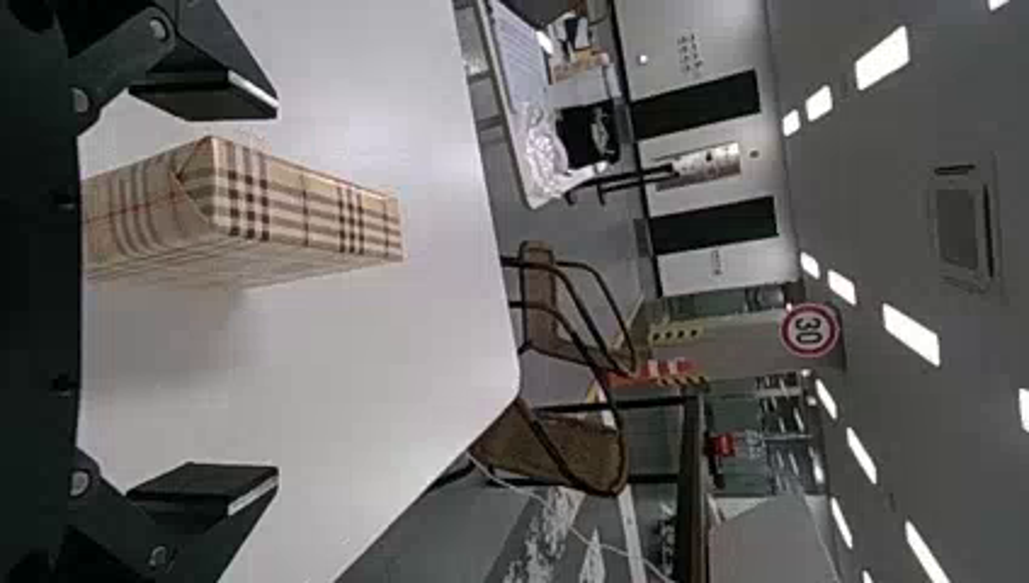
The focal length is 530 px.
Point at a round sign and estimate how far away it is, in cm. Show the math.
Pixel: (809, 331)
Opposite edges: (780, 331), (838, 331)
Size in pixels = 838 - 780 = 58 px
Actual size ~ 45.7 cm
Depth = focal length * actual size / size in pixels = 530 * 45.7 / 58 = 417.6 cm
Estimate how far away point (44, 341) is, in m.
0.093
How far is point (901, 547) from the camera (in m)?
5.828
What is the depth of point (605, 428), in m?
1.626
